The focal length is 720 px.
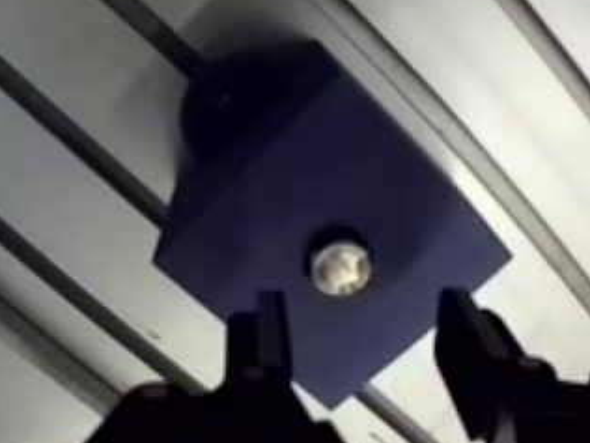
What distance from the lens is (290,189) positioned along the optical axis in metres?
0.19

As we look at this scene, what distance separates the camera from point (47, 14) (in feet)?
0.78

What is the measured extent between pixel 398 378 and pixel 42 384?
5.95 inches

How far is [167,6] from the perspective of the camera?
0.24 metres

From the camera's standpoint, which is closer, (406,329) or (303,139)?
(303,139)

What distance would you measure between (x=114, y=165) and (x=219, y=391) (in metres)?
0.15

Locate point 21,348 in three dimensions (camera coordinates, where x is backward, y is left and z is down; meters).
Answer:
(-0.276, 0.112, 0.052)

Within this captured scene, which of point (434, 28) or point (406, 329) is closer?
point (406, 329)

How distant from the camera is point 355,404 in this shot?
0.30 metres

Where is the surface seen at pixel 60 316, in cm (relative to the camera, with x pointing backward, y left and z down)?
(-28.3, 9.6, 3.9)

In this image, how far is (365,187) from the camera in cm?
19.5

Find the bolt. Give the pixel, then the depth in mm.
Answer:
[340, 266], 200 mm

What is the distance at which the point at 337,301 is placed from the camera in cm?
20.9

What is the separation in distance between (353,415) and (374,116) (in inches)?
6.41

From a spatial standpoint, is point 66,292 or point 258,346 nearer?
point 258,346

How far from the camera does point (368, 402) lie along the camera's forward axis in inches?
12.26

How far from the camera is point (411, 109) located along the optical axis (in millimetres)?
260

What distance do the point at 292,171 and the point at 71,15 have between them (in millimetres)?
108
